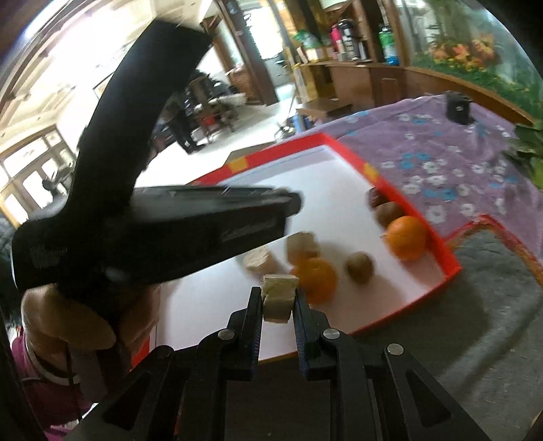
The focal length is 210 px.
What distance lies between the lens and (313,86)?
1.609 m

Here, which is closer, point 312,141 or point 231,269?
point 231,269

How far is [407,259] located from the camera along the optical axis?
13.3cm

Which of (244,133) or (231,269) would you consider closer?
(231,269)

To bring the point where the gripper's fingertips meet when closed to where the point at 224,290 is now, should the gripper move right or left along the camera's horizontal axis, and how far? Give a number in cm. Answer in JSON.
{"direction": "left", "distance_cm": 4.5}

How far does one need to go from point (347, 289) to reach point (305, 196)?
0.120m

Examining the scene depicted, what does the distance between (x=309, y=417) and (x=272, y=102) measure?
3.951 meters

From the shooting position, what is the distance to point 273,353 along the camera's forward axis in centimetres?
13.4

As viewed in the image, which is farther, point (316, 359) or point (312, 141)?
point (312, 141)

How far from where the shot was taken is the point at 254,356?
0.070 m

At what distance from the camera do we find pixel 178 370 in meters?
0.062

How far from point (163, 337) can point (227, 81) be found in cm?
494.2

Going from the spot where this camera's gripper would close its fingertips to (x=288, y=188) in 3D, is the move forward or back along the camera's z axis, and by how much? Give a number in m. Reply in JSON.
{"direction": "forward", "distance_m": 0.117}

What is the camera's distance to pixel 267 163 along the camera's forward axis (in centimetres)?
29.2

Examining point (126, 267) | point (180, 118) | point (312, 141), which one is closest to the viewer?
point (126, 267)

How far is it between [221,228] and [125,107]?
0.168 feet

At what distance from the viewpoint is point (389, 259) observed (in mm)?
151

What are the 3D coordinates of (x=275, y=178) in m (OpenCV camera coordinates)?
(0.002, -0.082, 0.267)

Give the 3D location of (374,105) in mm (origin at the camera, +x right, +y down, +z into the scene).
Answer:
(691, -939, 1099)

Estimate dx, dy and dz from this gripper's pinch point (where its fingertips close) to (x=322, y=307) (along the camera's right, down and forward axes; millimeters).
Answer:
(34, 12, 16)

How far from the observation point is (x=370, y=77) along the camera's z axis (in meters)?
0.936

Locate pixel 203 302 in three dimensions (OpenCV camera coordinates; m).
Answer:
(-0.064, 0.055, 0.179)

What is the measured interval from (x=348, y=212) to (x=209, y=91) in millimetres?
3073

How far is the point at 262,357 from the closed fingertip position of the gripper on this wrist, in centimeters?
4.8

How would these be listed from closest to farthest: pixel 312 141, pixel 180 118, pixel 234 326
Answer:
pixel 234 326, pixel 312 141, pixel 180 118

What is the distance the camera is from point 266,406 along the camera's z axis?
113mm
